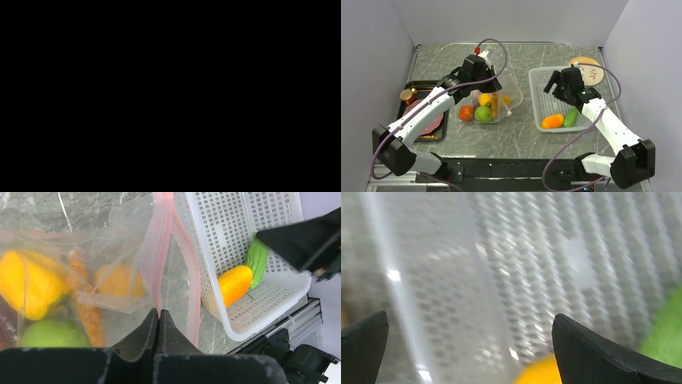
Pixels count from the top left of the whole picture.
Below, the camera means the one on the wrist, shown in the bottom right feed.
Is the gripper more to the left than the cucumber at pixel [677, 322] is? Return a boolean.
true
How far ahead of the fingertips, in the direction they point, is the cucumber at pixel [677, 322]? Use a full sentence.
Along where the gripper points, the separation between its tips and the cucumber at pixel [677, 322] is 1.2 in.
